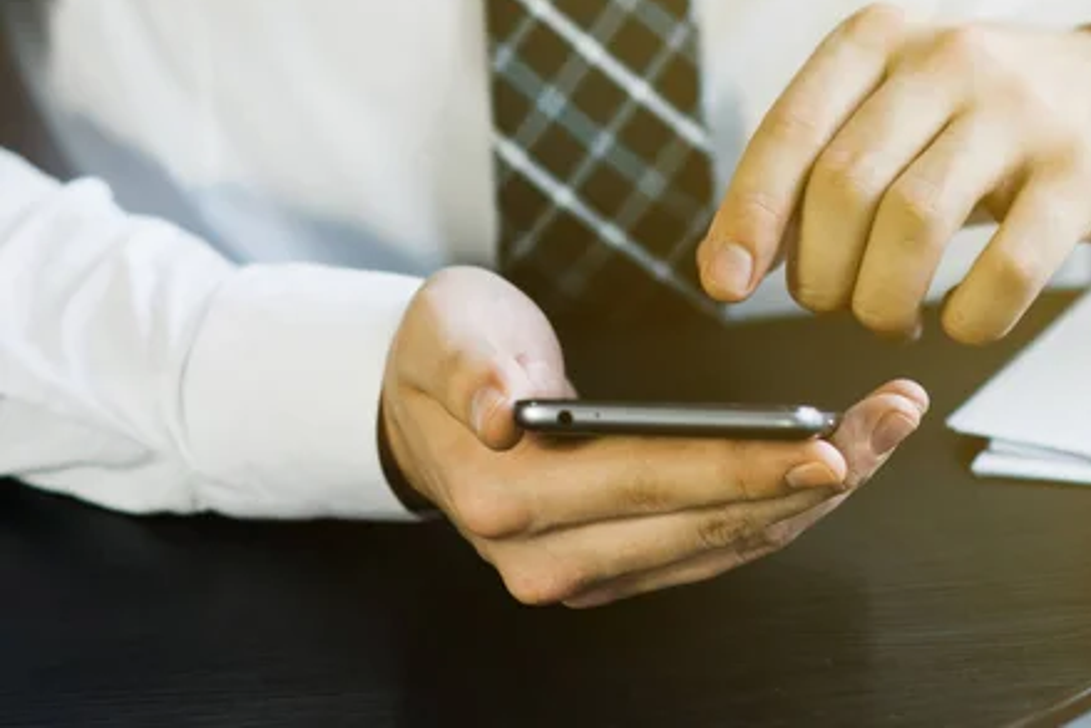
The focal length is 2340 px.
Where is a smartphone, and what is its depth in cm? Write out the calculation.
Position in the image: (672, 418)
Opposite edges: (515, 413), (836, 423)
Span in pixels = √((836 − 515)² + (423 − 413)²) = 321 px
True span ≈ 9.5 cm
Distance = focal length × true span / span in pixels = 2340 × 9.5 / 321 = 69.3 cm
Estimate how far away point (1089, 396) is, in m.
0.866
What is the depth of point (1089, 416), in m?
0.849
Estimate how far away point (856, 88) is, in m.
0.790
